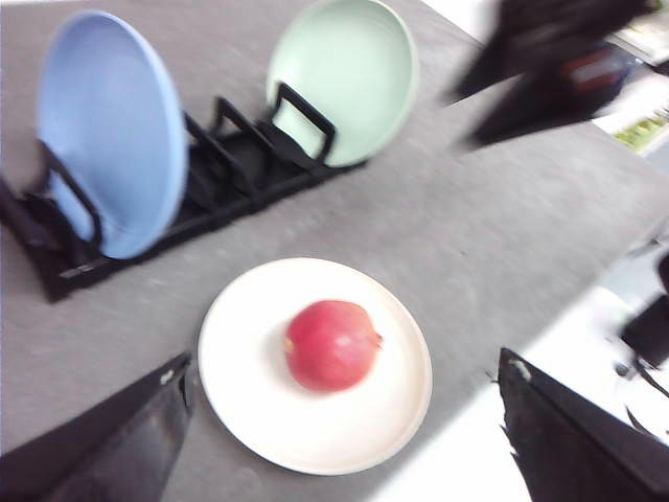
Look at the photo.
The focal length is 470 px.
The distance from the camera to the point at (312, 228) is 54.6 cm.
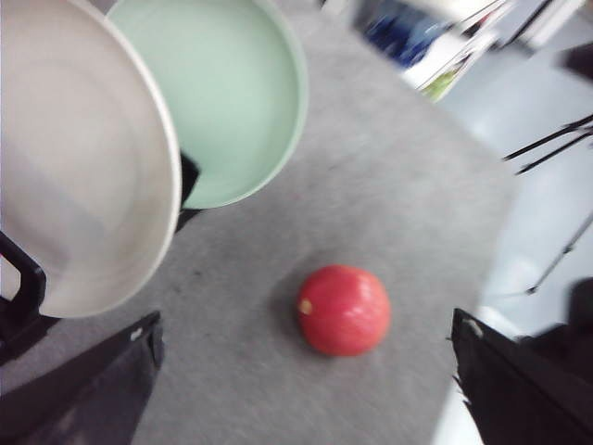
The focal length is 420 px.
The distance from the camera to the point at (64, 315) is 29.0 cm.
